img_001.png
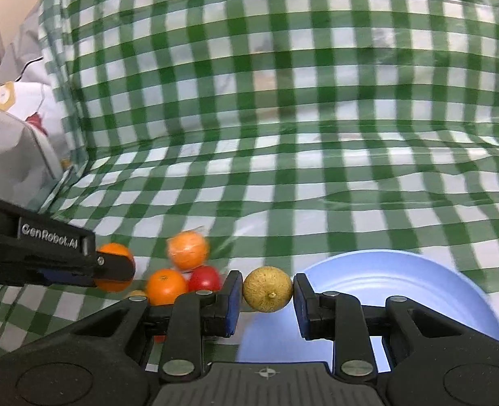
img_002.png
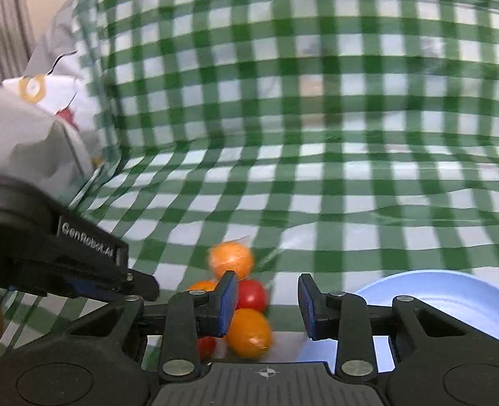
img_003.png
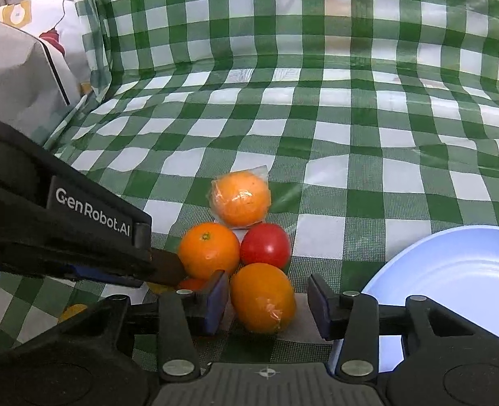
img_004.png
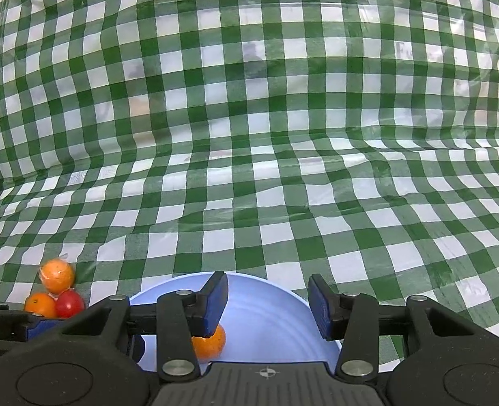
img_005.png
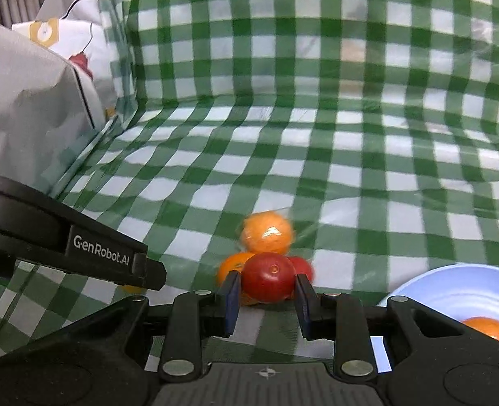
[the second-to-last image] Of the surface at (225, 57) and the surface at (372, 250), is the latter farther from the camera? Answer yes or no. no
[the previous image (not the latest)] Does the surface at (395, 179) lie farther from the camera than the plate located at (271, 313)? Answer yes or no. yes
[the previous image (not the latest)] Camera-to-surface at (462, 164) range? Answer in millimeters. Approximately 388 millimetres.
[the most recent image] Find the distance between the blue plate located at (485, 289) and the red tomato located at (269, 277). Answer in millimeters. Best guess: 171 millimetres.
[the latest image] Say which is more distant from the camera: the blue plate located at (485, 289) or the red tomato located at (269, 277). That would be the blue plate.
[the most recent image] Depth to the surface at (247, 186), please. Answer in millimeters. The camera is 297 millimetres from the surface at (247, 186).
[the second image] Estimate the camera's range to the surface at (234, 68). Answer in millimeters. The camera is 421 millimetres from the surface at (234, 68).
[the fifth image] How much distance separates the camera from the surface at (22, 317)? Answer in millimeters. 203 millimetres.
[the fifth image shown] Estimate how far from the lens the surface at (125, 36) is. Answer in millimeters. It's roughly 383 millimetres from the lens.
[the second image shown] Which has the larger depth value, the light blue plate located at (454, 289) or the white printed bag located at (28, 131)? The white printed bag is further.
